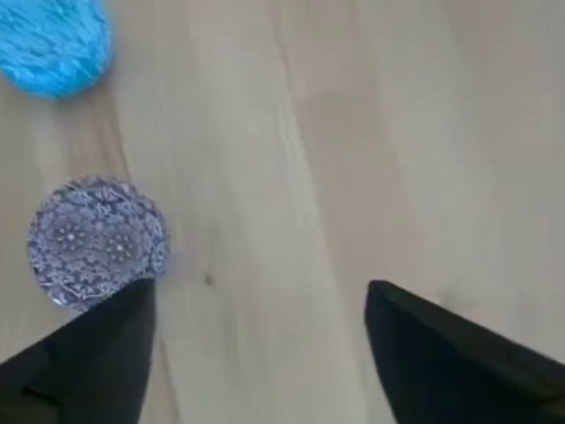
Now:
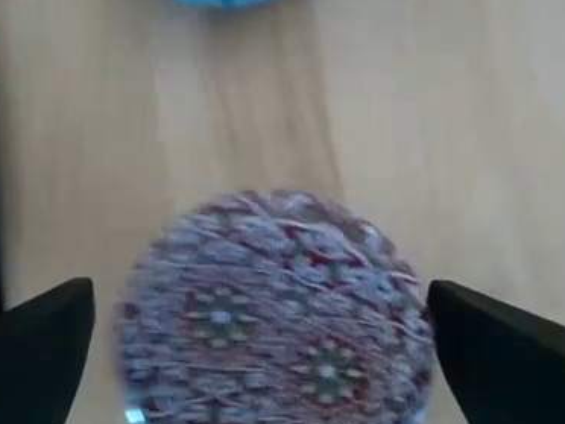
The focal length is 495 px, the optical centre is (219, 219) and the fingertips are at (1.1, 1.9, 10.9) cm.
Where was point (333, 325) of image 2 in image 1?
[118, 228]
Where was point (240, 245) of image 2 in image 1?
[71, 204]
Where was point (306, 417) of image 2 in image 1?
[113, 269]
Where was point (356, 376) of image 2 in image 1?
[131, 246]
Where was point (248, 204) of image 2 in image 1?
[71, 186]
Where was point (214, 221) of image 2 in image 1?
[58, 196]
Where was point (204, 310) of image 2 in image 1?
[63, 236]
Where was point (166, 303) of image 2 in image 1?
[46, 236]
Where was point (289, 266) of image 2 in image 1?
[94, 208]
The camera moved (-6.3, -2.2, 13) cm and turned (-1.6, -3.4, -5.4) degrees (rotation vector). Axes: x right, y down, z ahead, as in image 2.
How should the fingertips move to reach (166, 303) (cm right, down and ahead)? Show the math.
Match in image 1: (46, 236)
Lens distortion: small
With the camera's turn undone = (46, 236) rotated by (1.6, 3.4, 5.4) degrees = (78, 207)
Shift in y = 207 − 303 = -96 px
Pixels from centre = 207 − 219 = -12 px
Depth = (focal length × move down − pixels from centre × move ahead) / shift = (495 × (-2.2) − (-12) × 13) / (-96) = (-1089 − (-156)) / (-96) = -933 / (-96) = 9.7 cm
Right of the camera = (x − centre x) × depth / focal length = (166 − 219) × 9.7 / 495 = -1.0 cm
Down from the camera = (y − centre y) × depth / focal length = (303 − 219) × 9.7 / 495 = 1.6 cm
From the fingertips = (right, down, depth) − fingertips = (-1.0, 1.6, 9.7) − (1.1, 1.9, 10.9) = (-2.1, -0.3, -1.2) cm
Would closing now pinch that exact spot? maybe
